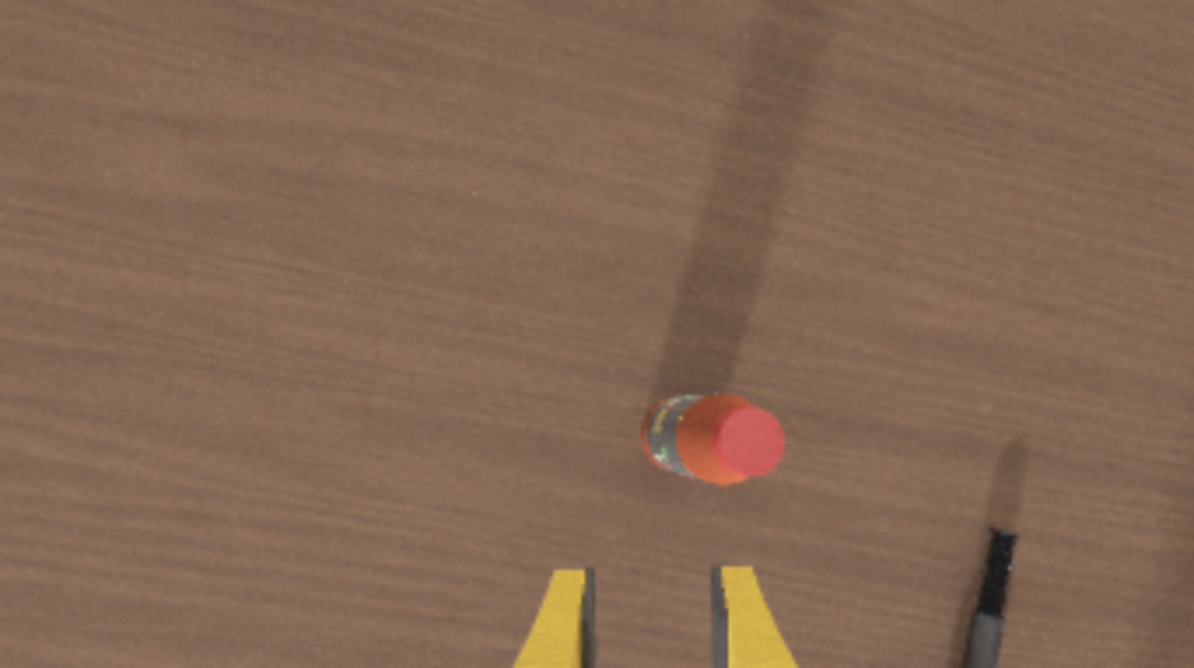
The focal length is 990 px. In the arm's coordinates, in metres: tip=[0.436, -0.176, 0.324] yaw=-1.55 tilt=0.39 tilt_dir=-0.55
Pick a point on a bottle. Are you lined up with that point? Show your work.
Bottle: pixel (712, 438)
Where the gripper would land: (493, 464)
Offset right in the image ≈ 0.089 m
Offset up in the image ≈ 0.016 m
Image right, in the arm's axes = (cos(yaw), sin(yaw)) = (cos(-1.55), sin(-1.55)) = (0.021, -1.000)
Image up, in the arm's axes = (-sin(yaw), cos(yaw)) = (1.000, 0.021)
Move = offset right * image right + offset up * image up = 0.089 * (0.021, -1.000) + 0.016 * (1.000, 0.021) = (0.018, -0.089) m
Goal = tip + move = (0.436, -0.176) + (0.018, -0.089) = (0.454, -0.265) m
Length of the move = sqrt(0.018^2 + (-0.089)^2) = 0.091 m
Lined up (within 0.02 m)? 0.091 >= 0.02, so no
